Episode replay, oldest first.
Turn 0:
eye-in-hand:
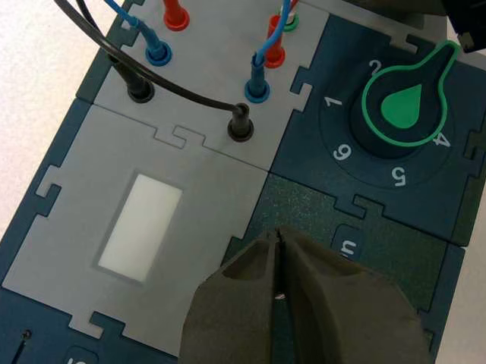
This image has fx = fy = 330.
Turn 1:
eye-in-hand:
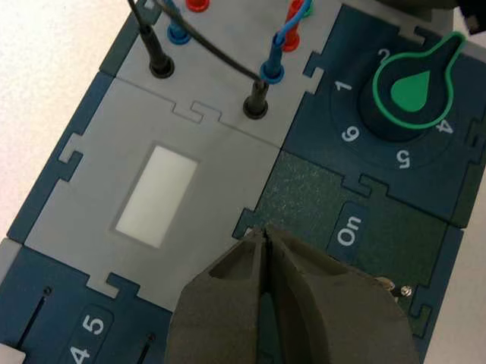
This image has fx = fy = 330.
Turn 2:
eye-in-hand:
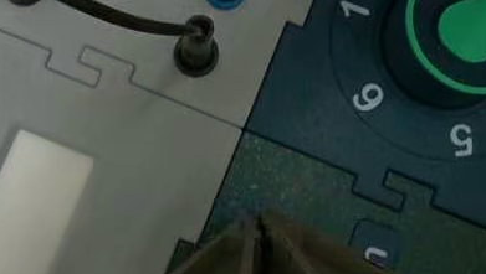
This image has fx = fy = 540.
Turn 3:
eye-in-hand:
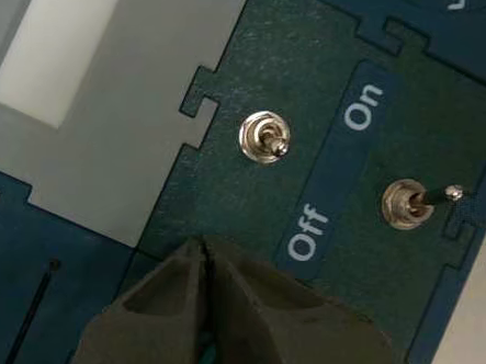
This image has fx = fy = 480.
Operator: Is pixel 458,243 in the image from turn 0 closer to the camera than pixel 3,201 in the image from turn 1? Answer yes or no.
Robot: yes
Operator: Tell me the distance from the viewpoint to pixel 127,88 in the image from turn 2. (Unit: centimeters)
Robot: 16.1
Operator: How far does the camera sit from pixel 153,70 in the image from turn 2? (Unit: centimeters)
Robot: 16.2
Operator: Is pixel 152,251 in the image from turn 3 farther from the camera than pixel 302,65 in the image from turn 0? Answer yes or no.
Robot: no
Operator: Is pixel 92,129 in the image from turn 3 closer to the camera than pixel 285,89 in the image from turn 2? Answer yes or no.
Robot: yes
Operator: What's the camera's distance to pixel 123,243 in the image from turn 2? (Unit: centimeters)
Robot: 15.6
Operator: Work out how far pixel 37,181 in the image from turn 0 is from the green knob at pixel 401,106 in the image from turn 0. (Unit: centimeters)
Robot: 18.3
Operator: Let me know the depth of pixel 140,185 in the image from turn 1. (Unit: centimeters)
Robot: 17.1
